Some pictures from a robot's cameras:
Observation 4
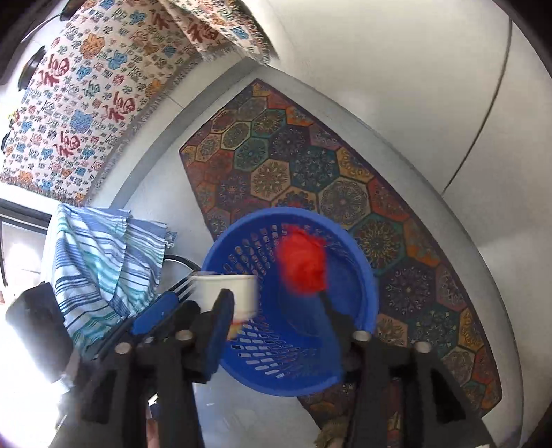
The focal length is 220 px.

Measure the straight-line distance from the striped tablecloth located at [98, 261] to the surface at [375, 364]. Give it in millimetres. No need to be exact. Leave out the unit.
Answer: 411
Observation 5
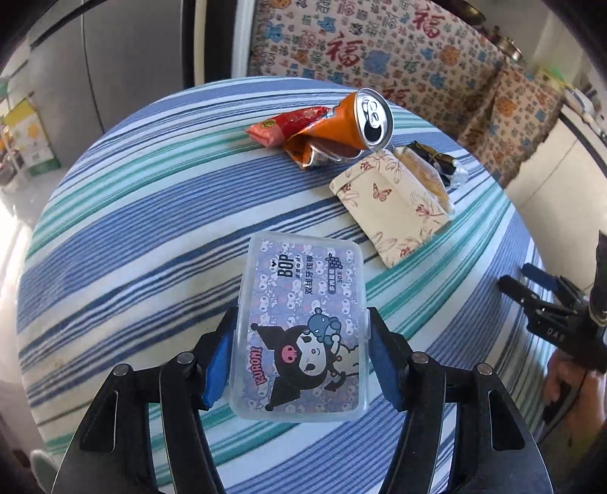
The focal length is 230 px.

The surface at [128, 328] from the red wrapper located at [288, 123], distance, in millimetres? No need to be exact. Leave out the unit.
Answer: 197
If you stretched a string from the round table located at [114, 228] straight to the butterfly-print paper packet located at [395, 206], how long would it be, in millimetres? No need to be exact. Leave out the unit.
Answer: 205
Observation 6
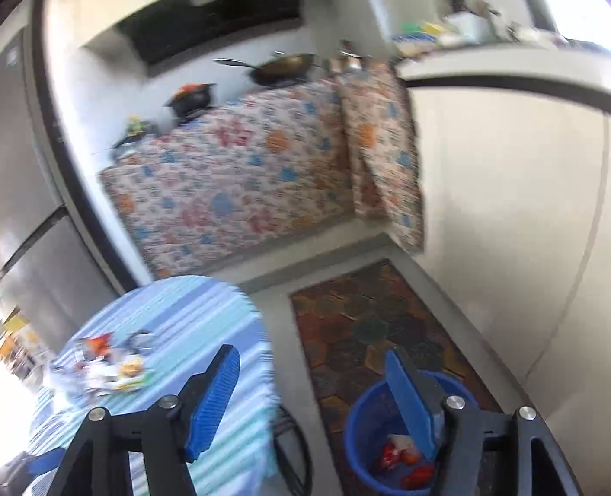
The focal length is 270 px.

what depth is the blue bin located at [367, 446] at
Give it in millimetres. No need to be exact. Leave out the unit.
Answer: 469
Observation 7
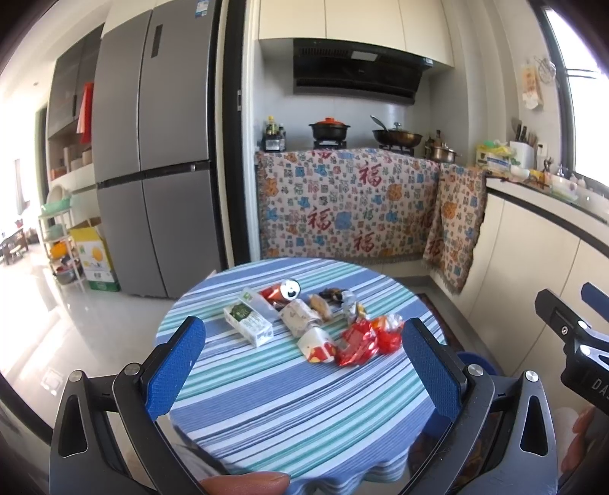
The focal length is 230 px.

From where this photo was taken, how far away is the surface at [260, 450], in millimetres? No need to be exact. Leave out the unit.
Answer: 246
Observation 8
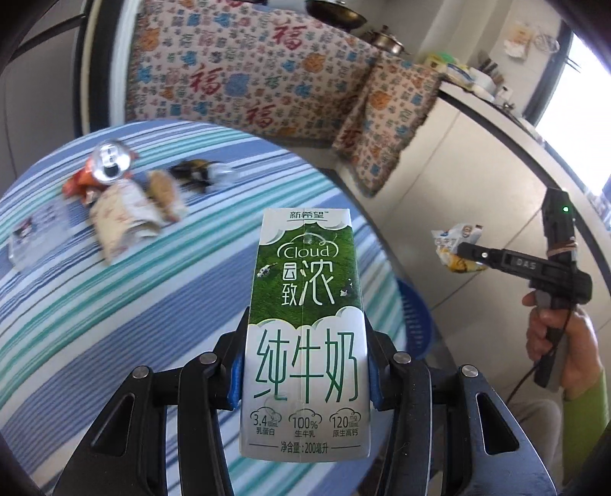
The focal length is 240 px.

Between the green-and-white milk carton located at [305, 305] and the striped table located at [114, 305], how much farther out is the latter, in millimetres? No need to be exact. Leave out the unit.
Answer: 61
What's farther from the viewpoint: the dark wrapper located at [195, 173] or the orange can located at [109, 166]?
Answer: dark wrapper
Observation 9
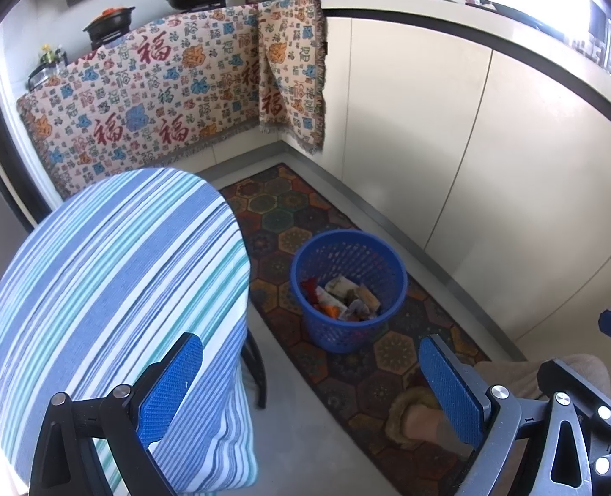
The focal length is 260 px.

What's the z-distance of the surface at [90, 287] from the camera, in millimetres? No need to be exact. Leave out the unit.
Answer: 279
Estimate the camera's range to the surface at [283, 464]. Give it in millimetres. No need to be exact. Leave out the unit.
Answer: 483
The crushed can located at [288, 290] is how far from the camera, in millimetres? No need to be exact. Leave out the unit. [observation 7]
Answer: 519
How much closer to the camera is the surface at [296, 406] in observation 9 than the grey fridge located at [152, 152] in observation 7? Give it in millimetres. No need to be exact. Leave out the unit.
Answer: 313
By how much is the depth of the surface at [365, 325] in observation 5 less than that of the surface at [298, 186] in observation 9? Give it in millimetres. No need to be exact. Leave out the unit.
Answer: 1016
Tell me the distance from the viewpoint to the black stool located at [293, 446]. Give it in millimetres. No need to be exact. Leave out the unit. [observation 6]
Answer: 579
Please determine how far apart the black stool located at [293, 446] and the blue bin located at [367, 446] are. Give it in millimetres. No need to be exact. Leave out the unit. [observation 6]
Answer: 227
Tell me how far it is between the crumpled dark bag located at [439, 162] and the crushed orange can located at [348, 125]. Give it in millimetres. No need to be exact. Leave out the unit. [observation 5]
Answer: 141
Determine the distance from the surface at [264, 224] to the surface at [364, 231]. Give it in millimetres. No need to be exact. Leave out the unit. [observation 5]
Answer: 71
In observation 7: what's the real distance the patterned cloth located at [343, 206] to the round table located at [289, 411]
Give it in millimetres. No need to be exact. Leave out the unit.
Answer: 959
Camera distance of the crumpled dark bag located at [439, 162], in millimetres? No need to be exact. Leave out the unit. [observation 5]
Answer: 219
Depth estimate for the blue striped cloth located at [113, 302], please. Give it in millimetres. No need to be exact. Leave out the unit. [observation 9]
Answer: 265
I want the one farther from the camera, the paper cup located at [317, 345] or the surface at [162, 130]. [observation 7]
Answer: surface at [162, 130]
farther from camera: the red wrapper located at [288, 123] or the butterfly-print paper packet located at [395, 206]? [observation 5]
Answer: red wrapper
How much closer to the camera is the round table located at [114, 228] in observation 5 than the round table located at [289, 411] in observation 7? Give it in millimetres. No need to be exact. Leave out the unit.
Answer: 179
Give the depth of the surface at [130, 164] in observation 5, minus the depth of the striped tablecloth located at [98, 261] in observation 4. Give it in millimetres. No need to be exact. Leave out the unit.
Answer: -110
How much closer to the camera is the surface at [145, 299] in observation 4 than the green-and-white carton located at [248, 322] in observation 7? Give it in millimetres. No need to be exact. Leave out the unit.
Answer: 101
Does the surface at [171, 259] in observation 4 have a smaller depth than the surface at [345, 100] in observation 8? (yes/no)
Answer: yes
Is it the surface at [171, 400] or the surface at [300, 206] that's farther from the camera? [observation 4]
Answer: surface at [300, 206]
